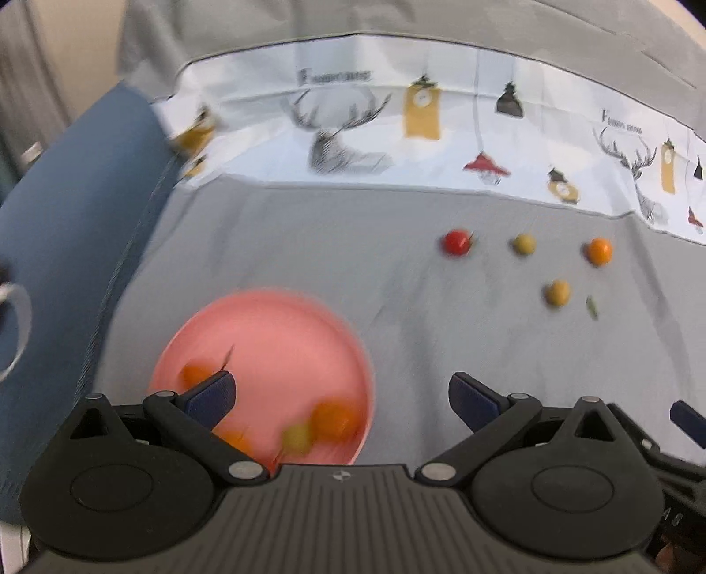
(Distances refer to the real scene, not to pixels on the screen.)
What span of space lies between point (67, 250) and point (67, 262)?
1.3 cm

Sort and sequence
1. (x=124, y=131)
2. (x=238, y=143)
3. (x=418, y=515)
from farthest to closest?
(x=238, y=143)
(x=124, y=131)
(x=418, y=515)

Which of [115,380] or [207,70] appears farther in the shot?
[207,70]

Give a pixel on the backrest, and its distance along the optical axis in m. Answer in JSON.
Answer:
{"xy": [397, 110], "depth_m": 0.486}

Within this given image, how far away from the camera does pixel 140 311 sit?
1.012ft

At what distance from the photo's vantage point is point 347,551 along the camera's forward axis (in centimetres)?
4.0

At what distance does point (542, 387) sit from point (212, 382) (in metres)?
0.302

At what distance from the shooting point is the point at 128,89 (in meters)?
0.375

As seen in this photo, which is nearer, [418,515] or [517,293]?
[418,515]

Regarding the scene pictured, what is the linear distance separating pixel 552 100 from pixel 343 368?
59.9 cm

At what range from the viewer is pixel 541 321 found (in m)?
0.318

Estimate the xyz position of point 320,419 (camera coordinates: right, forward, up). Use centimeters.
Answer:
(-1.9, 24.3, -9.6)

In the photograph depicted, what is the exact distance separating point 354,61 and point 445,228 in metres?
0.311

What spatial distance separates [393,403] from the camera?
0.911 ft

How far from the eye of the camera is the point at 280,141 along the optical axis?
0.487 m

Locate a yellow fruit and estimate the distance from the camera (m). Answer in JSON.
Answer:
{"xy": [558, 292], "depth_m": 0.315}

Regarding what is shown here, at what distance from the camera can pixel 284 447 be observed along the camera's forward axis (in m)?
0.243

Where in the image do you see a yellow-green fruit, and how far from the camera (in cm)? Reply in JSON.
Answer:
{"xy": [523, 244], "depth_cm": 36.0}

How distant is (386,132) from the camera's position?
489 mm

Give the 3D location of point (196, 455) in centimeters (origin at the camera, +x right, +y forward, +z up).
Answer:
(-3.4, 6.3, -3.6)

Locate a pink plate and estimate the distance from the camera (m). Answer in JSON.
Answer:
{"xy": [273, 335], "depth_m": 0.307}

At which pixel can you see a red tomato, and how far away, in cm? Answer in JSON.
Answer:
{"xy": [456, 242], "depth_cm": 35.8}
